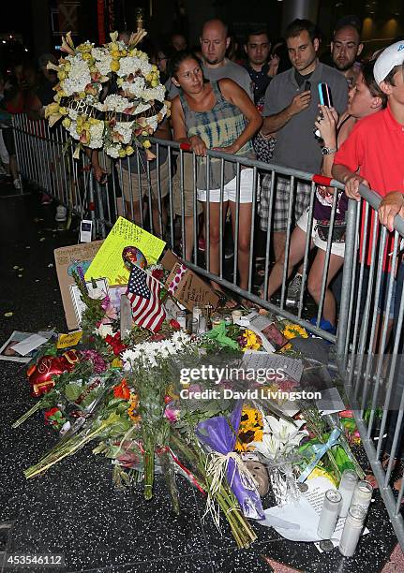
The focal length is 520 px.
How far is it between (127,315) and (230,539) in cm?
155

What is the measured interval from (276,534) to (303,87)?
10.8 ft

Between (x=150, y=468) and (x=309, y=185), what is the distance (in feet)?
8.84

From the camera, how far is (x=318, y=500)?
99.0 inches

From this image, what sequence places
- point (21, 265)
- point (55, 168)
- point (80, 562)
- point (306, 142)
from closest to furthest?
1. point (80, 562)
2. point (306, 142)
3. point (21, 265)
4. point (55, 168)

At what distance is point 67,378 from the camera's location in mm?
3123

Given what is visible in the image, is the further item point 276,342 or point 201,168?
point 201,168

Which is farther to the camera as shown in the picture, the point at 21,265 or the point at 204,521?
the point at 21,265

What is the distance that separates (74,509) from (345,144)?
7.94 ft

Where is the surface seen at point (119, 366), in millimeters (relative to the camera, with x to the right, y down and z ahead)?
(-498, 484, 3152)

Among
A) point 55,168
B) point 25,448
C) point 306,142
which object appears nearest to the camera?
point 25,448

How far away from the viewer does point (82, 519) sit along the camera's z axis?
253 cm

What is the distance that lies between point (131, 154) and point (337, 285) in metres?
2.04

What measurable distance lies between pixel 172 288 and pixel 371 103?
1777mm

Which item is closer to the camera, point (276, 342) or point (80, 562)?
point (80, 562)

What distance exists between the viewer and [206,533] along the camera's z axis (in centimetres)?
245

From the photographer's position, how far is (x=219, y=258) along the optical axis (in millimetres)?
4547

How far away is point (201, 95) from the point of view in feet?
13.5

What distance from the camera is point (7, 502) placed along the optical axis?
262 centimetres

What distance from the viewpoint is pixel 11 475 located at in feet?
9.14

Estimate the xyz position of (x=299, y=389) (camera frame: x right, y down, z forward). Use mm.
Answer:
(541, 575, 2900)

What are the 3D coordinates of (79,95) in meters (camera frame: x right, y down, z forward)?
(-0.94, -1.47, 4.00)

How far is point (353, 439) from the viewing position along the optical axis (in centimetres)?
296
